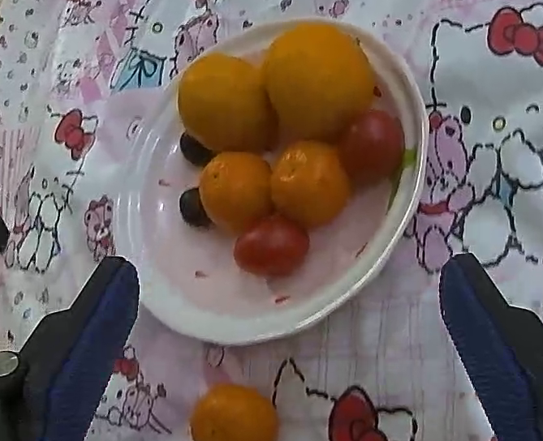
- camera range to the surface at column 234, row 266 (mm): 284
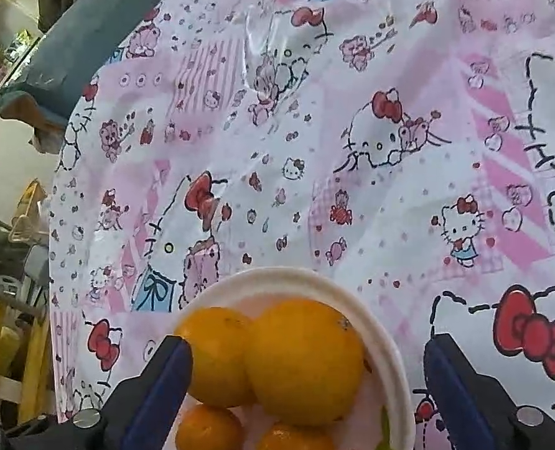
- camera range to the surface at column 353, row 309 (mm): 189
